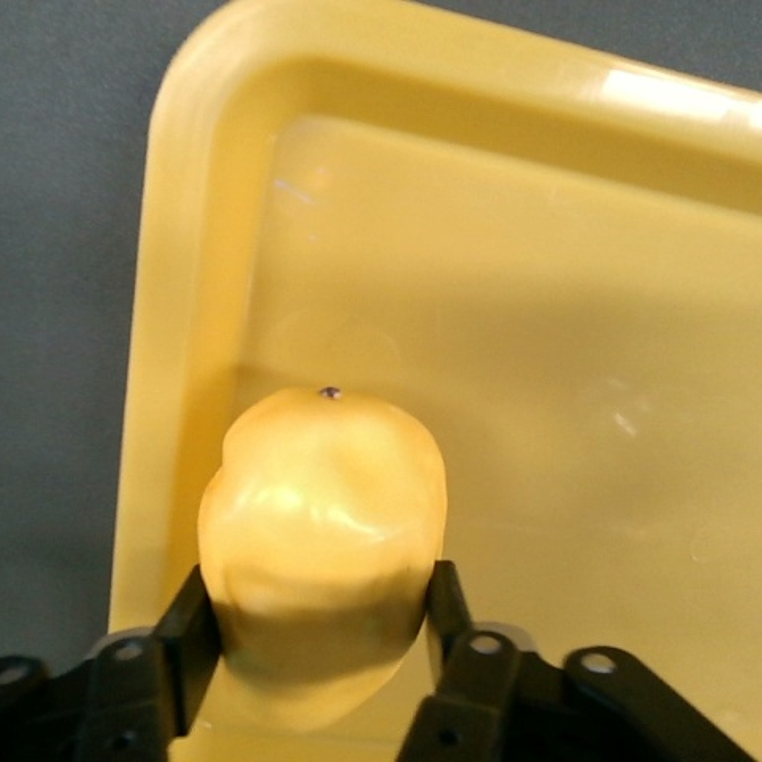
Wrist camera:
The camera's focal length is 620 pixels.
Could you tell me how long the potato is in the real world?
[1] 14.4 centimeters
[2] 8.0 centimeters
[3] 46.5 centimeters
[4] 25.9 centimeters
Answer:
[2]
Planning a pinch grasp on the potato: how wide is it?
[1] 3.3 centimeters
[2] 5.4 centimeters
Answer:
[2]
